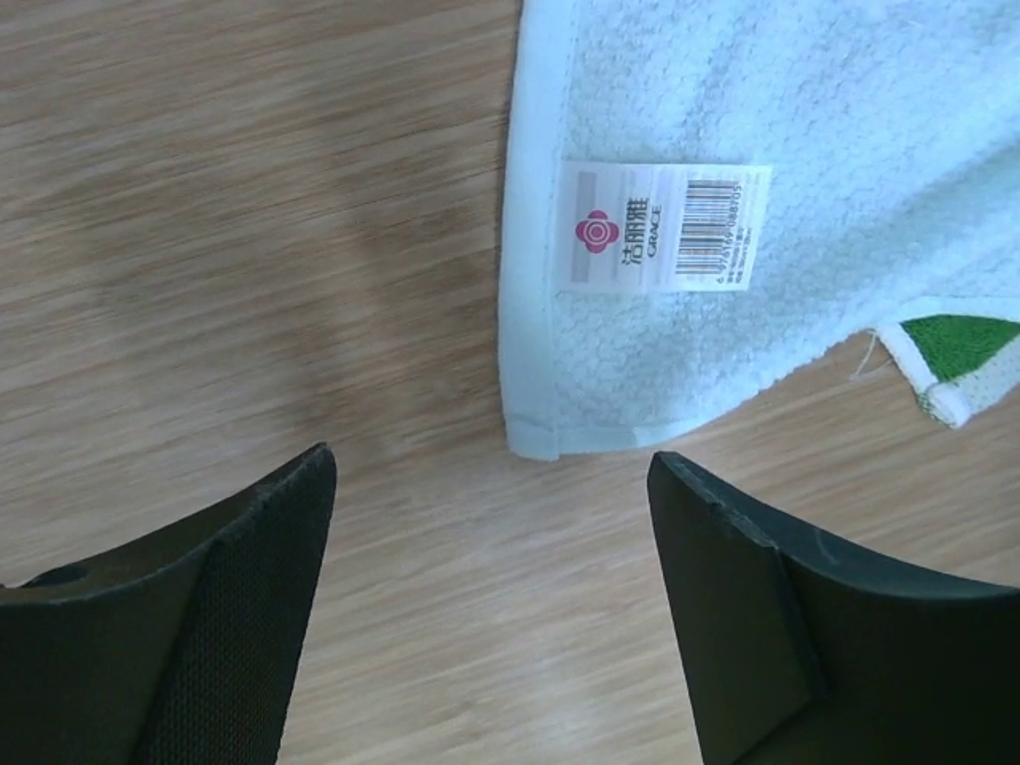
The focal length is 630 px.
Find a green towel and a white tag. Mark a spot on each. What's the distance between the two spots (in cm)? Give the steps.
Green towel: pixel (958, 359), depth ≈ 17.4 cm
White tag: pixel (643, 227), depth ≈ 14.7 cm
Difference across the image ≈ 10.0 cm
Depth difference = 17.4 - 14.7 = 2.7 cm
Total distance = sqrt(difference across the image^2 + depth difference^2) = sqrt(10.0^2 + 2.7^2) = 10.4 cm
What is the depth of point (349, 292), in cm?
14.6
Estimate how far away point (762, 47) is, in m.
0.139
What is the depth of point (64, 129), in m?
0.126
